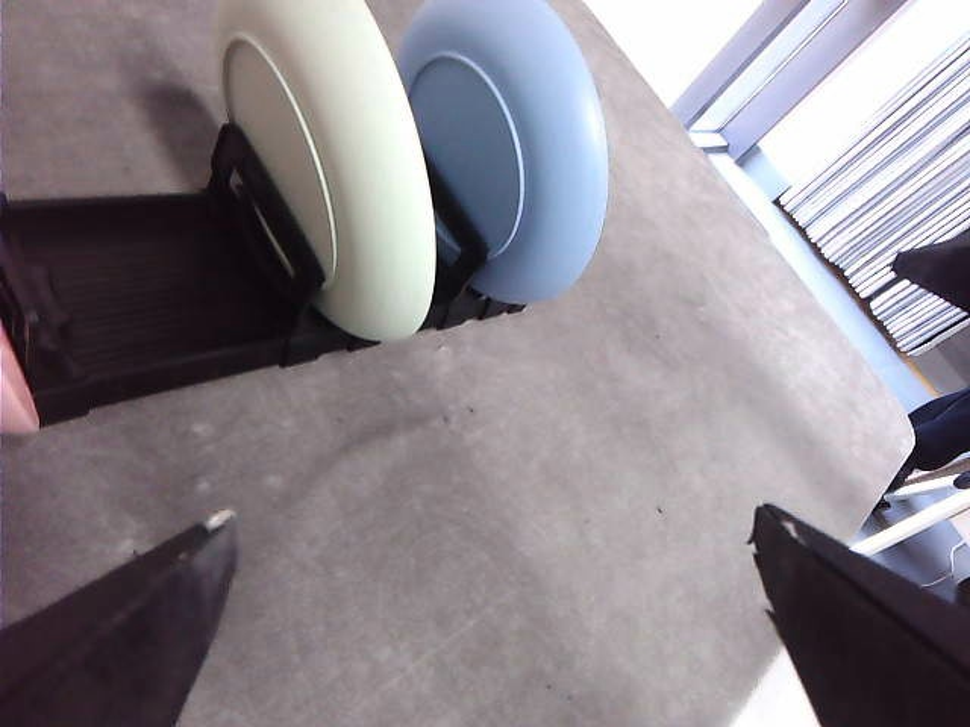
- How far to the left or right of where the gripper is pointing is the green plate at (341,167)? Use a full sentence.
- The lateral shift required before the jaws line up with the green plate at (341,167) is 6.4 centimetres to the left.
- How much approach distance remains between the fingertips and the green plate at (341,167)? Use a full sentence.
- Moving straight along its axis, the tool tip reaches the level of the green plate at (341,167) after 18.6 centimetres.
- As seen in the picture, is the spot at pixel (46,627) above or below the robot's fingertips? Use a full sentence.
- In the picture, the spot at pixel (46,627) is below the robot's fingertips.
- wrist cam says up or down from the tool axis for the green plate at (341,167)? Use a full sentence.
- In my own camera frame, to point at the green plate at (341,167) I have to go up.
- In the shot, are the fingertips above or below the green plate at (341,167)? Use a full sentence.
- In the shot, the fingertips are below the green plate at (341,167).
